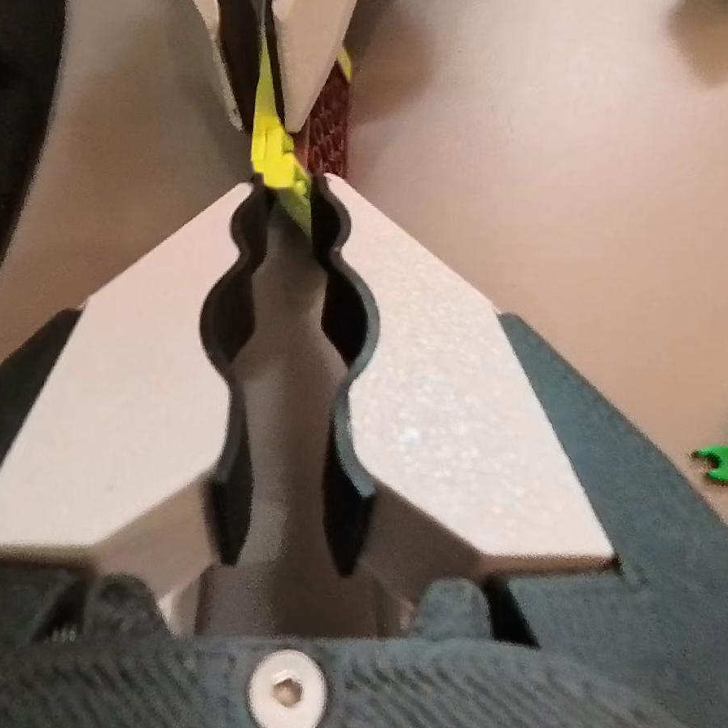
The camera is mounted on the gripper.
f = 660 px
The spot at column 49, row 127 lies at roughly 19.1 centimeters from the camera.
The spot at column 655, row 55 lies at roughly 18.0 centimeters from the camera.
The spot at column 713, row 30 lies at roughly 18.0 centimeters from the camera.
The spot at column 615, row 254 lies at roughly 16.8 centimeters from the camera.
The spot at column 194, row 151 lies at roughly 18.4 centimeters from the camera.
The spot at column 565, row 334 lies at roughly 16.4 centimeters from the camera.
